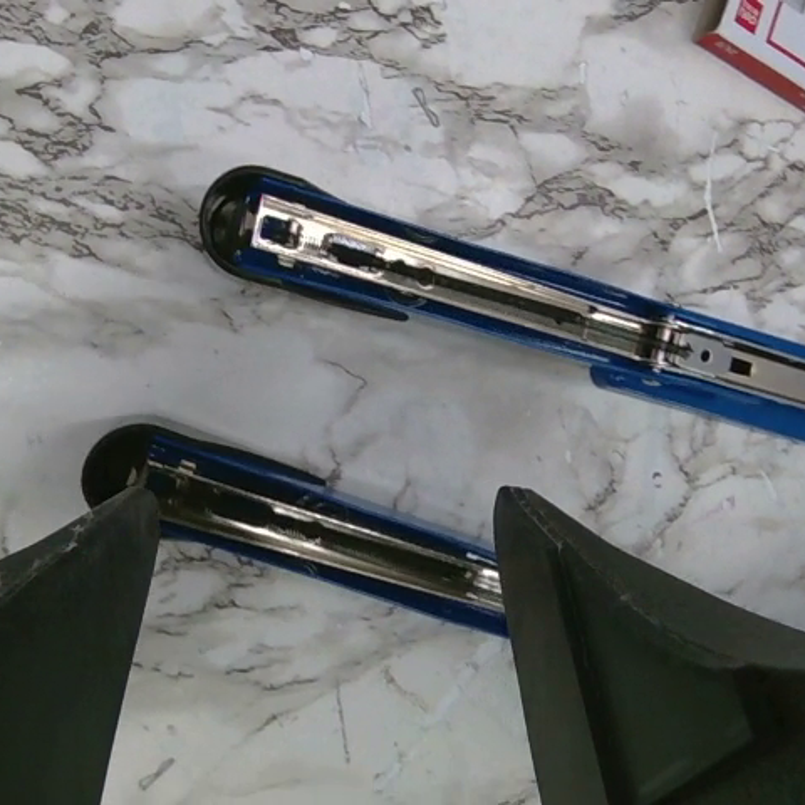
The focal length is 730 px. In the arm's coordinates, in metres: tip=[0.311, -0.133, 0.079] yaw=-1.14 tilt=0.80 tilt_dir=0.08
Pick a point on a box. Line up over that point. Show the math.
Box: at (804, 46)
Where the gripper would land: (270, 454)
Offset right in the picture ~ 0.183 m
Offset up in the picture ~ 0.128 m
Picture right, in the arm's axes = (cos(yaw), sin(yaw)) = (cos(-1.14), sin(-1.14)) = (0.418, -0.909)
Picture up, in the arm's axes = (-sin(yaw), cos(yaw)) = (0.909, 0.418)
Move = offset right * picture right + offset up * picture up = 0.183 * (0.418, -0.909) + 0.128 * (0.909, 0.418) = (0.193, -0.113) m
New position = tip + move = (0.311, -0.133) + (0.193, -0.113) = (0.504, -0.246) m
Length of the move = sqrt(0.193**2 + (-0.113)**2) = 0.224 m
Lined up before the move (within 0.02 m)? 0.224 >= 0.02, so no
